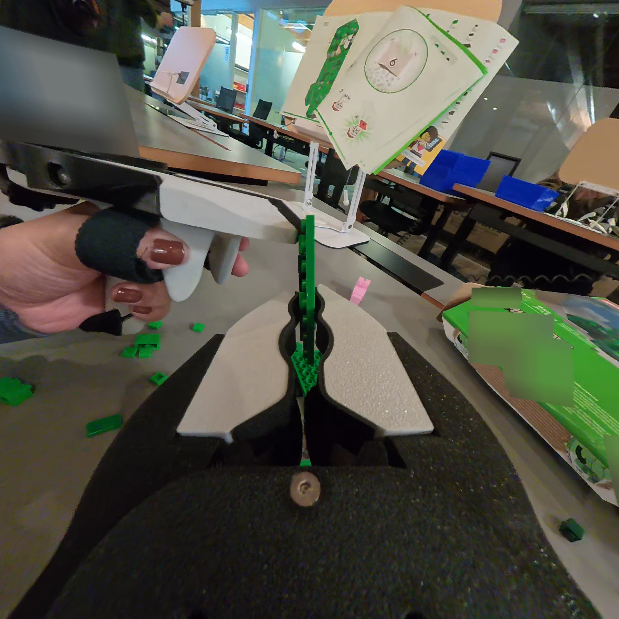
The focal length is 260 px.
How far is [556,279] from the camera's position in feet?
4.13

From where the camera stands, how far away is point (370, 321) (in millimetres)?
101

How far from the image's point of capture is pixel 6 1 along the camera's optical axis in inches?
4.15

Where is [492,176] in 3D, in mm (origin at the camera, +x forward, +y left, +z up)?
(2156, -1522, 1107)

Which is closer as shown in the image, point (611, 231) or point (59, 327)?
point (59, 327)

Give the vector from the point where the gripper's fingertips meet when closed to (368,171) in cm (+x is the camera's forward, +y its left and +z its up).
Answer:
(24.3, -8.8, 19.6)

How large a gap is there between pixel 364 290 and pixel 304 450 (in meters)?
0.22

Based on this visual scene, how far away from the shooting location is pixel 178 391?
74 millimetres

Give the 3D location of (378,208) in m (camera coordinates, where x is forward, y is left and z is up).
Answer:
(2.302, -0.607, 0.899)

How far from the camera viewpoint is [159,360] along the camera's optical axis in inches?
7.82

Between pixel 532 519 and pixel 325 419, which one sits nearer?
pixel 532 519

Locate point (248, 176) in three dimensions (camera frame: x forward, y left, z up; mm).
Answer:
(678, 160, 347)

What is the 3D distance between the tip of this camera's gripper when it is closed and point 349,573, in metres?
0.12

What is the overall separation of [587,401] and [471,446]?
0.24m

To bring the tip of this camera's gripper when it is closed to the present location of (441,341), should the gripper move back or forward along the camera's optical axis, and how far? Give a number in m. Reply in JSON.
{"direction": "forward", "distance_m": 0.183}

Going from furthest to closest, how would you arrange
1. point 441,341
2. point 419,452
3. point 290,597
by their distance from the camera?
point 441,341 > point 419,452 > point 290,597

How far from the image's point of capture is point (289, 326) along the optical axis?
10.0cm

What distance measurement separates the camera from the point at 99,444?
0.480ft

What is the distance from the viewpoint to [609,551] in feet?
0.57

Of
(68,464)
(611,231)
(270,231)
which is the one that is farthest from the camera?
(611,231)

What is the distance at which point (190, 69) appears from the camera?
32.63 inches

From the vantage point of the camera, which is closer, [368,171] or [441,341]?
[441,341]

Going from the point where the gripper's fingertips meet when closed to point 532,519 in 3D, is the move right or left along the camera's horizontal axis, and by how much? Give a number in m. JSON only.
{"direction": "right", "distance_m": 0.043}

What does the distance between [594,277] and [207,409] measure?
178.4cm

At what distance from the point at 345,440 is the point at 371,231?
63.5 cm

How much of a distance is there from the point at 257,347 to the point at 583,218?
2017mm

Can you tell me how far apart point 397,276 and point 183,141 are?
25.65 inches
